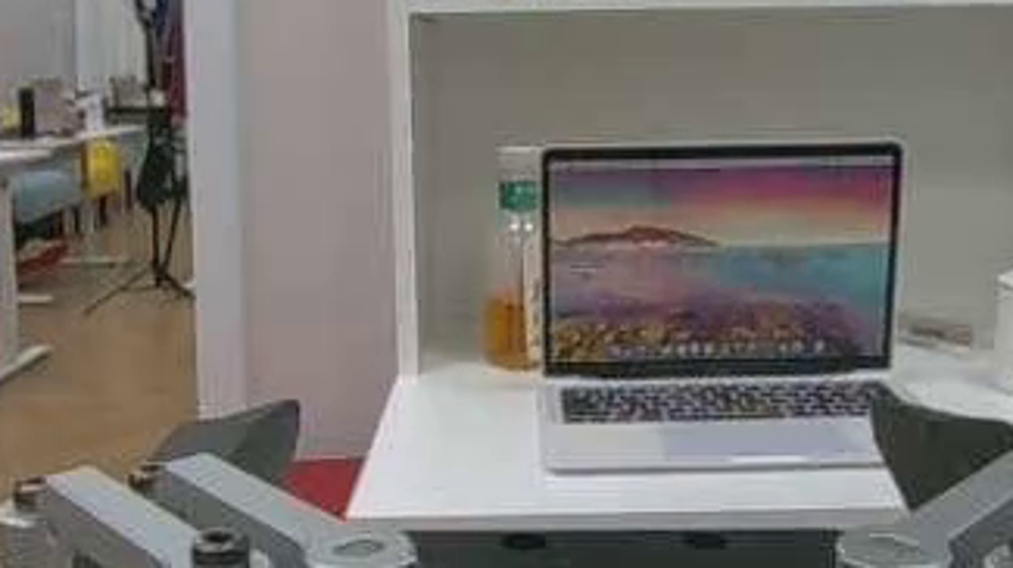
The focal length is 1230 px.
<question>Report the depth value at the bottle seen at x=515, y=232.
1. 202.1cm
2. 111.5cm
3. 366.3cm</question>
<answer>2</answer>
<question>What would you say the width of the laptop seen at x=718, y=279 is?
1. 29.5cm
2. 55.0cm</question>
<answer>1</answer>
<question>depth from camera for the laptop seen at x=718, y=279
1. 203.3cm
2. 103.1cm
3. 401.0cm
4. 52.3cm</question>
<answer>2</answer>
